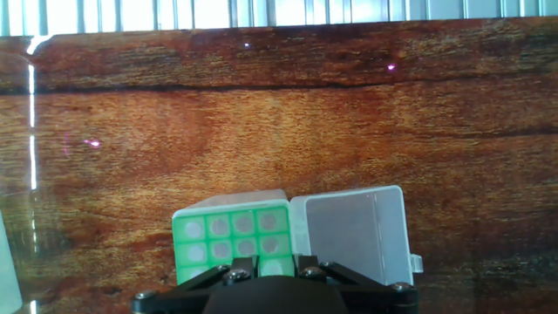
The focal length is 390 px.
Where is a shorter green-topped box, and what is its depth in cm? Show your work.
Pixel: (233, 226)
Edge pixels: (174, 241), (289, 232)
Size in pixels = √((289 - 174)² + (241 - 232)²) = 115 px
Actual size ≈ 8.3 cm
Depth = focal length · actual size / size in pixels = 390 · 8.3 / 115 = 28.1 cm
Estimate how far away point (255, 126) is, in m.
0.416
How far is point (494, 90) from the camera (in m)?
0.415
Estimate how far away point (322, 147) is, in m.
0.415
